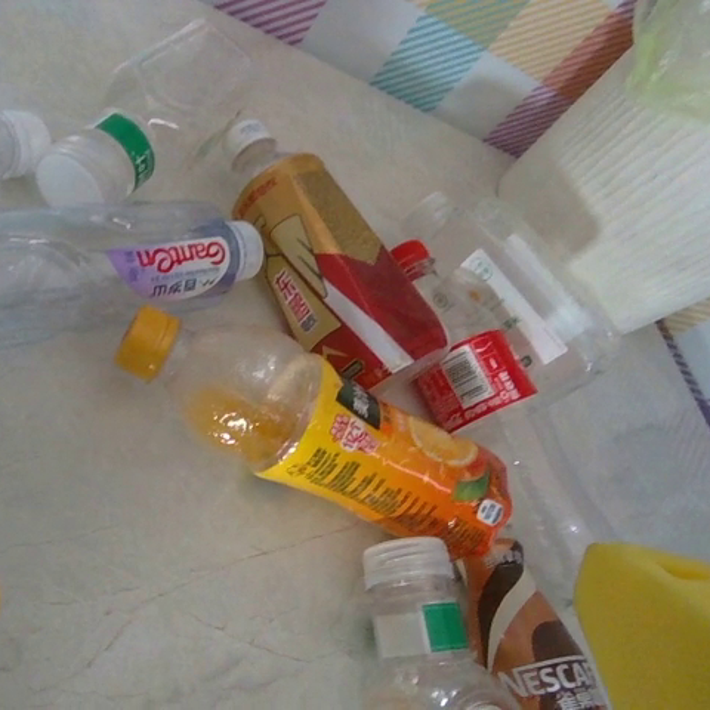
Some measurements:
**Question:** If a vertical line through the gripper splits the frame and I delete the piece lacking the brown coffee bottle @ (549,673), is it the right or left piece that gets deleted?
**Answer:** Left

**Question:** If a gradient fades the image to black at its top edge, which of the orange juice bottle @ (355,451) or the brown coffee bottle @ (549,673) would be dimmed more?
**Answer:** The orange juice bottle

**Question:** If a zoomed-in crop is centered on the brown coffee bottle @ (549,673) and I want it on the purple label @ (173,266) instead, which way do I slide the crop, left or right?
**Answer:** Left

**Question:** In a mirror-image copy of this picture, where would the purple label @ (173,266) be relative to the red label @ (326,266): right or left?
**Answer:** Right

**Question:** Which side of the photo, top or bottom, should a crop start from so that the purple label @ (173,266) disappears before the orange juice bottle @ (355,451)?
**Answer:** Top

